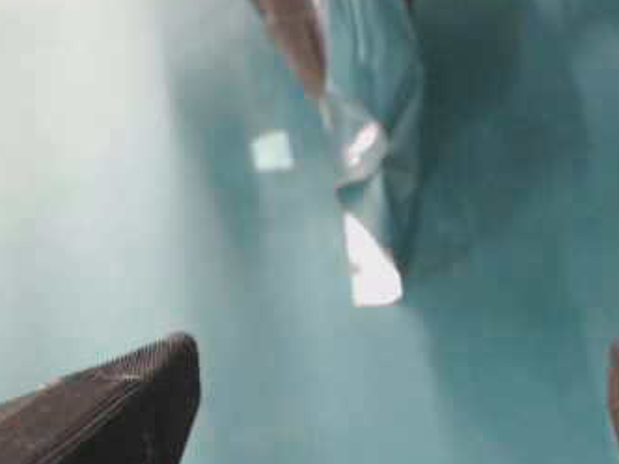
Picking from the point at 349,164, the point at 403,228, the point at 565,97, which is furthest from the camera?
the point at 565,97

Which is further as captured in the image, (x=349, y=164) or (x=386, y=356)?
(x=386, y=356)

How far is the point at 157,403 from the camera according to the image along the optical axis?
139mm

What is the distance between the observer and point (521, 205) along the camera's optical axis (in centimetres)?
39.4

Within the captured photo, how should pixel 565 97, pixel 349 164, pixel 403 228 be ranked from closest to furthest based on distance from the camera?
pixel 349 164 → pixel 403 228 → pixel 565 97

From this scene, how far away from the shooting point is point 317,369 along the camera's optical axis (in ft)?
1.25

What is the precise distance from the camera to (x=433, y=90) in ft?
1.36

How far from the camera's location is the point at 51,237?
1.333 feet

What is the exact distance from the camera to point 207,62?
427 millimetres

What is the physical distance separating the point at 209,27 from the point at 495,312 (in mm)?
143

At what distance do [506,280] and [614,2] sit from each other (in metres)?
0.11

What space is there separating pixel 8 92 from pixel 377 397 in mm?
168

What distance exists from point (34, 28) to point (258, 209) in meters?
0.11

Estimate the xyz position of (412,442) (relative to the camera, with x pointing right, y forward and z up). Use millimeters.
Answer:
(31, 367, -64)

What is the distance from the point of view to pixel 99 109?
1.390ft

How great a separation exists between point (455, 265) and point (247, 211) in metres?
0.07

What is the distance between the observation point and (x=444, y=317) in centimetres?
38.2

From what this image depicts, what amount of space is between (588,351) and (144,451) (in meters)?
0.26

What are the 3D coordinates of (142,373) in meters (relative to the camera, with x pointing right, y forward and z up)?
(-0.019, 0.136, -0.016)

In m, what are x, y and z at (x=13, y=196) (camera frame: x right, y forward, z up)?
(-0.097, 0.414, 0.011)

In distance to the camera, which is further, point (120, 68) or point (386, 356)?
point (120, 68)

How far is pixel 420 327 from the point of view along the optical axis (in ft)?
1.25
